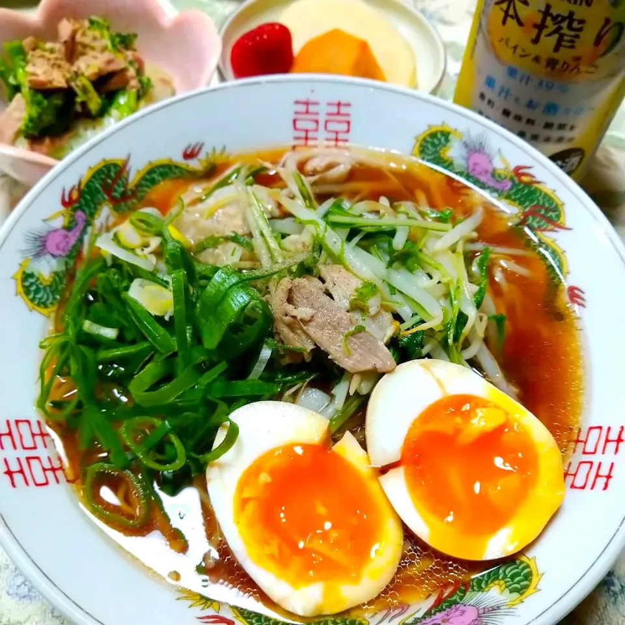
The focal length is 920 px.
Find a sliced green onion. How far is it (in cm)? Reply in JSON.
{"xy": [102, 508], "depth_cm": 25.7}
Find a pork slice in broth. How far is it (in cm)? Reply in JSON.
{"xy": [333, 327], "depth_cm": 26.6}
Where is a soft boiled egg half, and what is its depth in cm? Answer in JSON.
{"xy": [304, 511], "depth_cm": 24.7}
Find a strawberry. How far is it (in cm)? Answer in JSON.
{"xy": [262, 51], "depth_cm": 34.5}
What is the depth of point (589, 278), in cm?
28.0
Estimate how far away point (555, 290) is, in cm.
29.0
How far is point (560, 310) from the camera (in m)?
0.287
